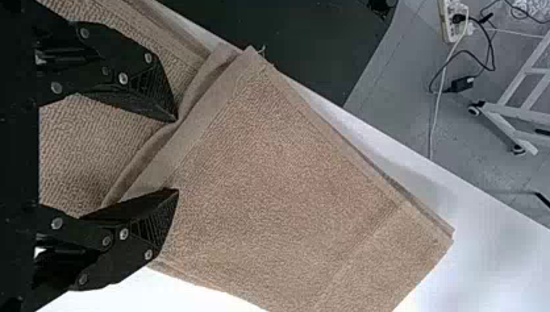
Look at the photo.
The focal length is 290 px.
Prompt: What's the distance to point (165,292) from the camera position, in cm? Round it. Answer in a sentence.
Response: It's 25 cm away.

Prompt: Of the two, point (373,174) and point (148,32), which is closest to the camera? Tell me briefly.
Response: point (148,32)

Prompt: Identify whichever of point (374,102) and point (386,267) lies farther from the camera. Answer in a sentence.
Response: Point (374,102), it's more distant.

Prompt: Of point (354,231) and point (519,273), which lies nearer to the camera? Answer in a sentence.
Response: That's point (354,231).

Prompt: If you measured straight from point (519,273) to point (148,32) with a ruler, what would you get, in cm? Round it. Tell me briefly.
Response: Close to 55 cm.

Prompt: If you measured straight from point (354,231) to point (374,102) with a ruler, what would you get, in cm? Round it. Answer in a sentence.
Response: My estimate is 100 cm.

